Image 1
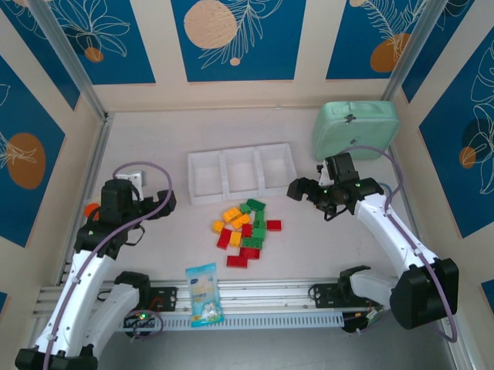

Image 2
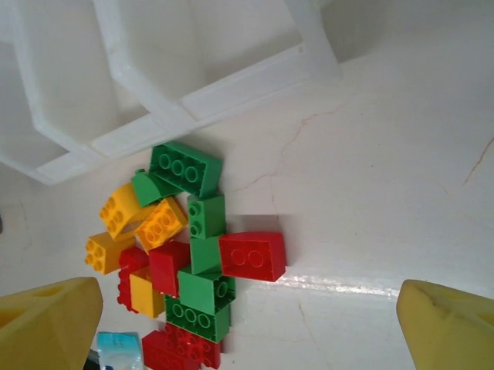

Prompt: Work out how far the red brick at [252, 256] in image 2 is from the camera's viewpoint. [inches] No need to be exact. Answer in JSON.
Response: {"answer_in": 9}

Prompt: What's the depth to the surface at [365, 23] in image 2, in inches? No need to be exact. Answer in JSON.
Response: {"answer_in": 7}

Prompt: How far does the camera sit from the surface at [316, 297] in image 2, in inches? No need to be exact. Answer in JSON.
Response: {"answer_in": 9}

